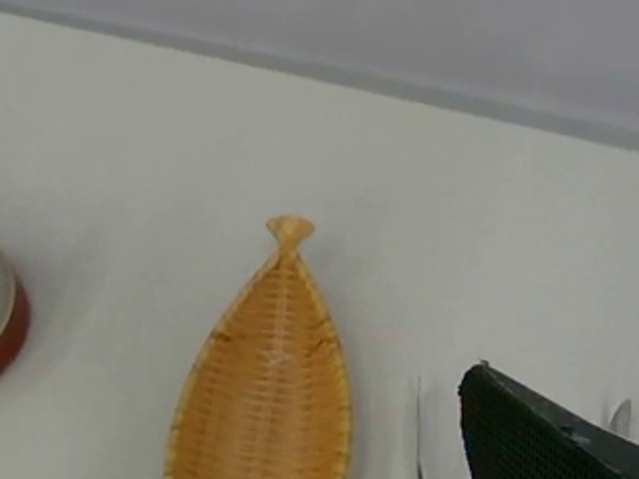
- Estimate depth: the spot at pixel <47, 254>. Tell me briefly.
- Close to 574 mm.
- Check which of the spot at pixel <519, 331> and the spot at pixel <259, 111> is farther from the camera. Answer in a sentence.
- The spot at pixel <259, 111> sits farther back.
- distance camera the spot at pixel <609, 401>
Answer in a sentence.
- I'd say 501 mm.
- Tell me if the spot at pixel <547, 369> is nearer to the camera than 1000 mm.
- yes
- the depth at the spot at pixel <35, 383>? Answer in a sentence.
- It's 517 mm away.
